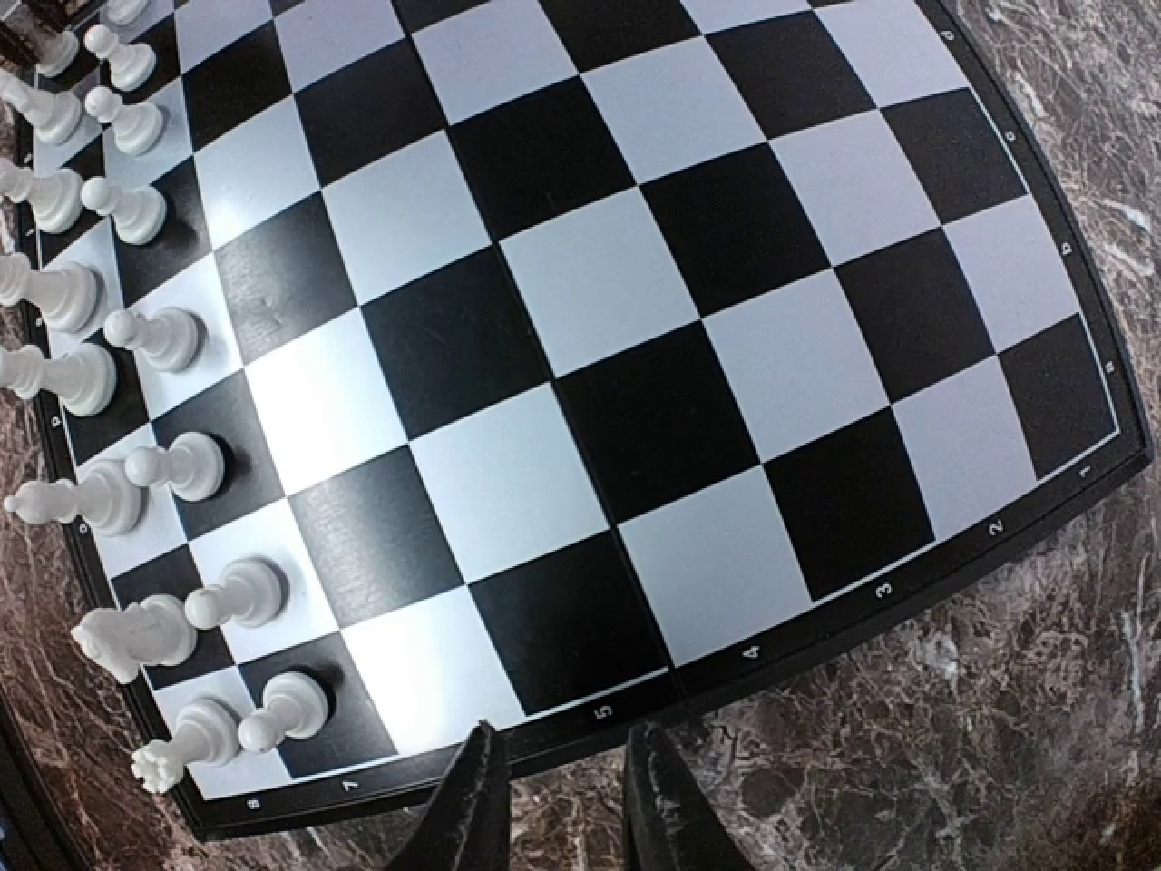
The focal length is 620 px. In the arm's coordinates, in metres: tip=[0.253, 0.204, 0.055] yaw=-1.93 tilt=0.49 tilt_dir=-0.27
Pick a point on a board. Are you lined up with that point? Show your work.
Board: at (659, 340)
Where the gripper would land: (572, 691)
Error right in the picture ≈ 0.018 m
Error up in the picture ≈ 0.073 m
Picture right, in the arm's axes = (cos(yaw), sin(yaw)) = (cos(-1.93), sin(-1.93)) = (-0.352, -0.936)
Picture up, in the arm's axes = (-sin(yaw), cos(yaw)) = (0.936, -0.352)
Move = error right × picture right + error up × picture up = 0.018 × (-0.352, -0.936) + 0.073 × (0.936, -0.352) = (0.062, -0.043) m
New position = tip + move = (0.253, 0.204) + (0.062, -0.043) = (0.315, 0.161) m
Length of the move = √(0.062² + (-0.043)²) = 0.075 m
Lined up (within 0.02 m)? 0.075 ≥ 0.02, so no
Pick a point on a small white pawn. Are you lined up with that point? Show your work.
Small white pawn: at (296, 708)
Where the gripper would land: (572, 691)
Error right in the picture ≈ -0.060 m
Error up in the picture ≈ -0.005 m
Picture right, in the arm's axes = (cos(yaw), sin(yaw)) = (cos(-1.93), sin(-1.93)) = (-0.352, -0.936)
Picture up, in the arm's axes = (-sin(yaw), cos(yaw)) = (0.936, -0.352)
Move = error right × picture right + error up × picture up = -0.060 × (-0.352, -0.936) + (-0.005) × (0.936, -0.352) = (0.016, 0.058) m
New position = tip + move = (0.253, 0.204) + (0.016, 0.058) = (0.269, 0.262) m
Length of the move = √(0.016² + 0.058²) = 0.060 m
Lined up (within 0.02 m)? 0.060 ≥ 0.02, so no
